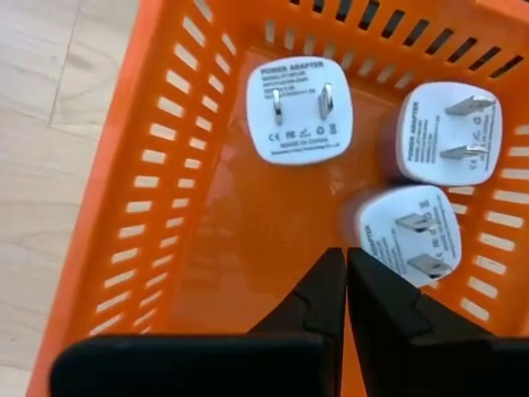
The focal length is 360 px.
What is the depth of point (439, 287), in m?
0.123
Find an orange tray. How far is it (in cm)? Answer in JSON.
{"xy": [208, 226], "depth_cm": 13.7}
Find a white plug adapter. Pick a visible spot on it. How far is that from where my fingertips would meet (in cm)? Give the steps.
Where the fingertips would meet: at (344, 261), depth ≈ 10.9 cm
White plug adapter: at (299, 95), depth ≈ 10.0 cm
Ahead = object depth - fingertip depth = 10.0 - 10.9 = -0.9 cm
Right of the fingertips ≈ -1.3 cm
Down from the fingertips ≈ -4.8 cm
Total distance = √(ahead² + right² + down²) = √((-0.9)² + (-1.3)² + (-4.8)²) = 5.1 cm
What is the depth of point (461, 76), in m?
0.111
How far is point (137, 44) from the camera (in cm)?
8.0
